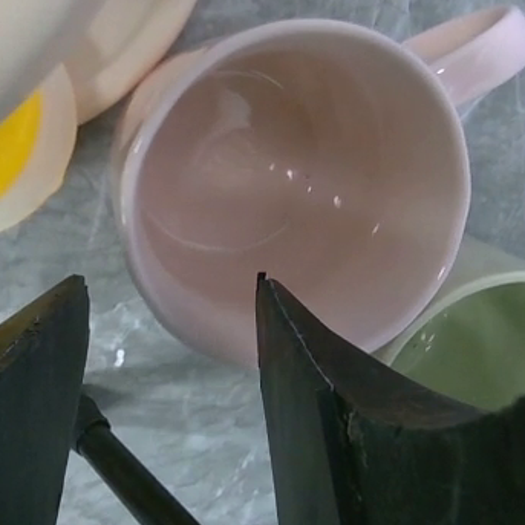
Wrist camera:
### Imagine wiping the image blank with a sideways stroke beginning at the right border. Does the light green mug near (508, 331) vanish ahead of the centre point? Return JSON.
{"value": "yes"}

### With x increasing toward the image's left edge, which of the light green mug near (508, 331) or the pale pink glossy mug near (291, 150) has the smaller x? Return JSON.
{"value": "the light green mug"}

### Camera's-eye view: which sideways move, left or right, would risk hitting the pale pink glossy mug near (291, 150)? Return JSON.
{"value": "right"}

